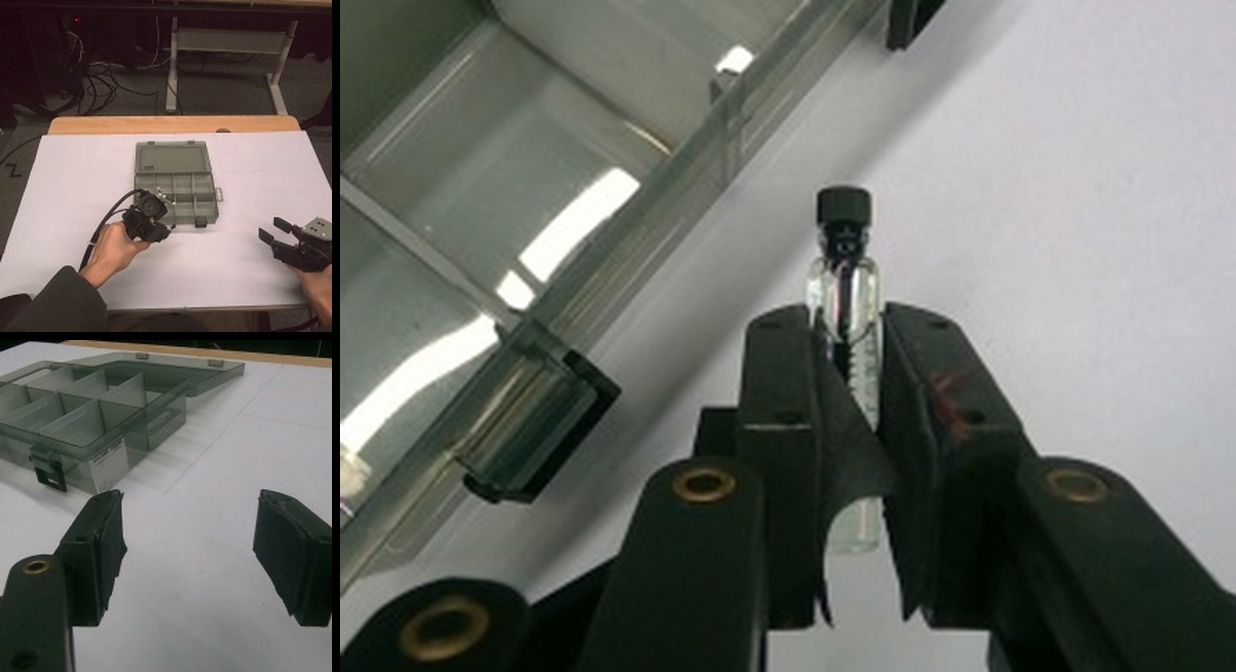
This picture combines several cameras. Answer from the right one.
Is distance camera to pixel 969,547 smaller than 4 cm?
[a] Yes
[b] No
[b]
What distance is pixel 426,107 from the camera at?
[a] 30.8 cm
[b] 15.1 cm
[b]
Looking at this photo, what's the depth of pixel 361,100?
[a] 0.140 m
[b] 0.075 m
[a]
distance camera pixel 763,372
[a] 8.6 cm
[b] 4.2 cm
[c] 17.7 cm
[a]
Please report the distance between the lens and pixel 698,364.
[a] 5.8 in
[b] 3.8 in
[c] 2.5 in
[a]
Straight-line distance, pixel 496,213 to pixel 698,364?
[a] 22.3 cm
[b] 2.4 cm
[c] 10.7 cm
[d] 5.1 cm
[d]
